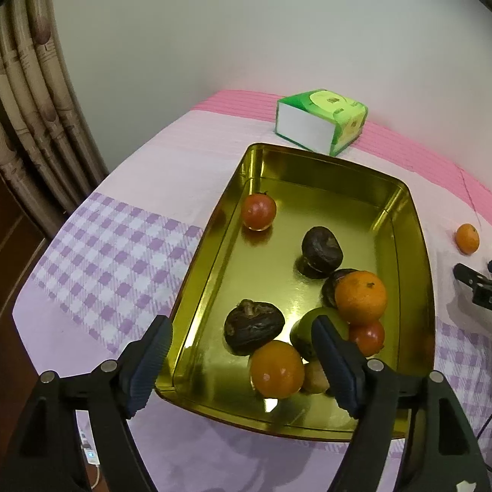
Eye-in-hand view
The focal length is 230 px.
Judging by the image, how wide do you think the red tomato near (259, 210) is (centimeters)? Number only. 3.0
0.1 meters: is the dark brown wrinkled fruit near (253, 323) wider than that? No.
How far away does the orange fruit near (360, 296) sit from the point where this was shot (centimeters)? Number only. 13.0
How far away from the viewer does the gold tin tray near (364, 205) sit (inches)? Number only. 9.3
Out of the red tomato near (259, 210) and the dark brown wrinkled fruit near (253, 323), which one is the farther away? red tomato
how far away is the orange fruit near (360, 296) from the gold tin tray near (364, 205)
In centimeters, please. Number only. 14.9
